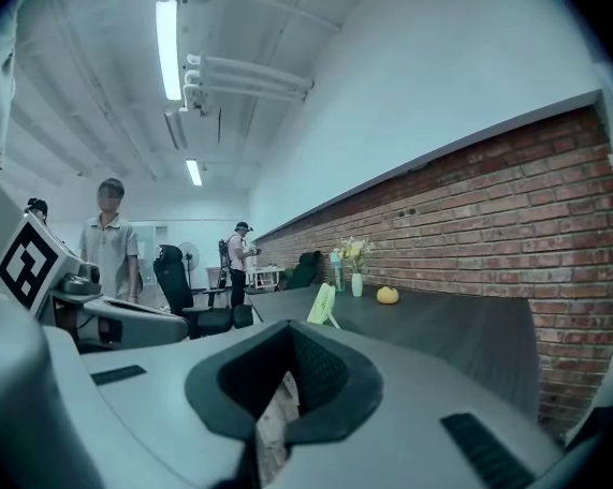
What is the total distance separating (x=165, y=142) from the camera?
2407 mm

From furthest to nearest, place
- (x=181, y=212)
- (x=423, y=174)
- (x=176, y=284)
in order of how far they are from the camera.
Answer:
(x=181, y=212)
(x=176, y=284)
(x=423, y=174)

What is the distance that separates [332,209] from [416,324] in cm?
122.5

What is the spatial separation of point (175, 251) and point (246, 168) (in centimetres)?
309.2

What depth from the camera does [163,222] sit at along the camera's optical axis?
146.57 inches

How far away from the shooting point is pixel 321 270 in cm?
173.0

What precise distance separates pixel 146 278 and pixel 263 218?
4069 mm

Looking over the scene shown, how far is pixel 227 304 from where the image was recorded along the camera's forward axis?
10.581 ft

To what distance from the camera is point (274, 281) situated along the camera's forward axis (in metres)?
2.609

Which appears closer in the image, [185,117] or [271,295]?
[271,295]

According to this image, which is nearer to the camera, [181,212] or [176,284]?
[176,284]

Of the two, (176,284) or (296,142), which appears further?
(296,142)

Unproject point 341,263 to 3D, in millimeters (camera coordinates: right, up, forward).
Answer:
(230, -122, 1040)

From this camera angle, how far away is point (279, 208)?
7.967 ft

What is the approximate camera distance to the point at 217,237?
440.3 cm

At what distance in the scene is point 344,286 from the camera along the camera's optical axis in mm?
1049

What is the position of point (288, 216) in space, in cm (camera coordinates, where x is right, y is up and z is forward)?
(-24.3, 38.3, 213.7)

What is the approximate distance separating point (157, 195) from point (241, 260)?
4.083m

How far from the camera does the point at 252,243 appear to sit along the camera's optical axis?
15.986 ft

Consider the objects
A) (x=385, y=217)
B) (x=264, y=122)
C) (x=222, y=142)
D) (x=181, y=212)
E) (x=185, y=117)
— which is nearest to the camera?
(x=385, y=217)

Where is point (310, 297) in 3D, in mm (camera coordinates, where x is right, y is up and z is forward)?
(28, -314, 929)

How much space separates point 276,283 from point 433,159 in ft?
8.179

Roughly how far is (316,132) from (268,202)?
1.736 meters
